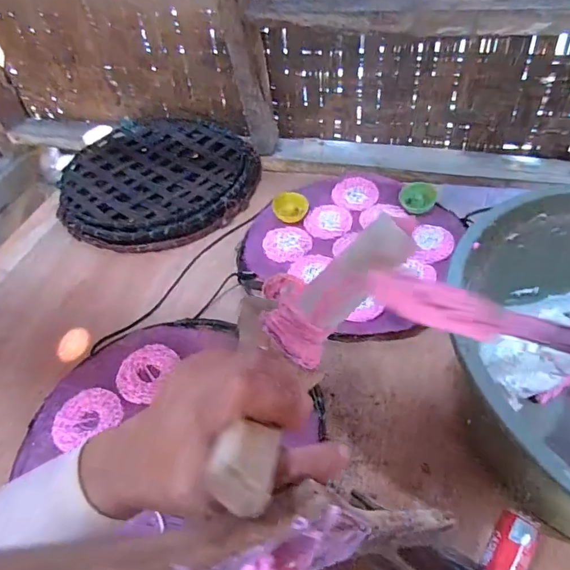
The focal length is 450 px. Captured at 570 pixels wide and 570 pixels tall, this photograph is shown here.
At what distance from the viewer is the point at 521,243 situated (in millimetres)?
573

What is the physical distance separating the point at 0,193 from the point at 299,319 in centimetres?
116.6

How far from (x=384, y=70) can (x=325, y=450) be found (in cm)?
87.6

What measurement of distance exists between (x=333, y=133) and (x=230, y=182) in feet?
1.036

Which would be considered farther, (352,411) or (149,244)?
(149,244)

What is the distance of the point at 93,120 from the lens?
117.3 centimetres

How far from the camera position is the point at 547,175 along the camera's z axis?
86.4 centimetres

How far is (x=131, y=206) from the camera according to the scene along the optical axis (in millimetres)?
828

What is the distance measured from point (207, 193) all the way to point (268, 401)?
683mm

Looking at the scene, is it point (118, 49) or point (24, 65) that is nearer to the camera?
point (118, 49)

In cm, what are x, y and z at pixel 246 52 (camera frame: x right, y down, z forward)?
(-7.2, -43.6, 83.6)

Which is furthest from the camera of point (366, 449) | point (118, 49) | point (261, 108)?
point (118, 49)

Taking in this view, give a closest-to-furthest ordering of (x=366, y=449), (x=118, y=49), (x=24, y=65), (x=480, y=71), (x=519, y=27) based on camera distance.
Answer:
(x=366, y=449), (x=519, y=27), (x=480, y=71), (x=118, y=49), (x=24, y=65)

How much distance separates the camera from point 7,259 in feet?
2.598

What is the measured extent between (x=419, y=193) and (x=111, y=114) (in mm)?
811

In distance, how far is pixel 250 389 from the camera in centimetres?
18.9

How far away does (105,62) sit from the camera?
1.039m

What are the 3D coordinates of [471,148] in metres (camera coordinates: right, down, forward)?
(0.388, -0.284, 0.920)

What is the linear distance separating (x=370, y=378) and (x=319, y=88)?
0.662 meters

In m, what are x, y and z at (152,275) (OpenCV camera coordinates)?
(-0.217, -0.015, 0.738)

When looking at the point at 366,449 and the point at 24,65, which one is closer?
the point at 366,449

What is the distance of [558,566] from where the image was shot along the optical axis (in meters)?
0.443

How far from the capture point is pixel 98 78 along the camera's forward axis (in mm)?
1085
